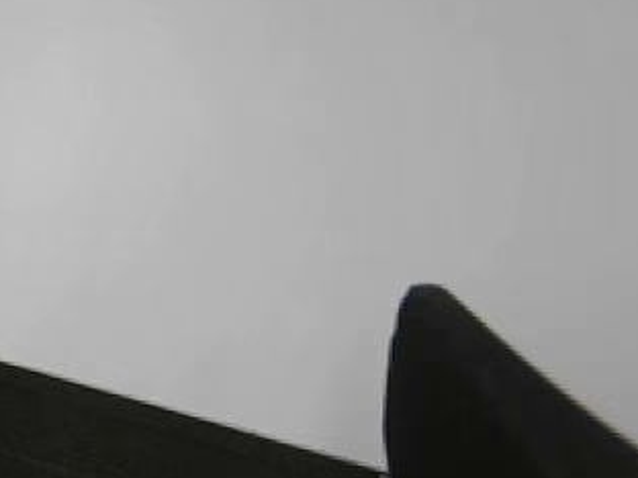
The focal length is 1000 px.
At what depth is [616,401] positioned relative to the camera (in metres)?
0.321

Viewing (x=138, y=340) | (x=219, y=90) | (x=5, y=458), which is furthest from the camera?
(x=5, y=458)

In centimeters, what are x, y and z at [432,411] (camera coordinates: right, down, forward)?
(1.1, 1.7, 10.7)

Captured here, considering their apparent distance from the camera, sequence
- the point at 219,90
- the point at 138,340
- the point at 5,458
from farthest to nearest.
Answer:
the point at 5,458 > the point at 219,90 > the point at 138,340

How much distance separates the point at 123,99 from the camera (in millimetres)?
330

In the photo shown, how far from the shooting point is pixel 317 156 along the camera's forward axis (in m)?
0.331

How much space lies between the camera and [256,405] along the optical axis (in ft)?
1.016

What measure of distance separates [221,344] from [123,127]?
0.259 ft

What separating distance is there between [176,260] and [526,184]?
116mm

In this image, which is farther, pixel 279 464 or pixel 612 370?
pixel 279 464

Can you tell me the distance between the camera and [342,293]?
321 mm

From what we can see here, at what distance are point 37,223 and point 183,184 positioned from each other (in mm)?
49

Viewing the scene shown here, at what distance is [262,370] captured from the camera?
12.31 inches

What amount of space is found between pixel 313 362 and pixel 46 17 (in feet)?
0.486

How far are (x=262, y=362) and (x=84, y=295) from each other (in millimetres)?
60

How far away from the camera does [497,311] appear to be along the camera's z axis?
0.324 meters

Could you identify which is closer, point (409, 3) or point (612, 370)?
point (612, 370)

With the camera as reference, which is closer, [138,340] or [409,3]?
[138,340]

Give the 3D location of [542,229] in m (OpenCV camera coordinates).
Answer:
(0.071, -0.003, 0.332)

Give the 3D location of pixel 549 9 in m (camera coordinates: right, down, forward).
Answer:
(0.078, -0.079, 0.352)

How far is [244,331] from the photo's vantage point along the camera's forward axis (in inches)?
12.40

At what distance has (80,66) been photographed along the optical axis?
1.087 ft

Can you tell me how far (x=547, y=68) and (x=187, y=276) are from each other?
0.459 ft
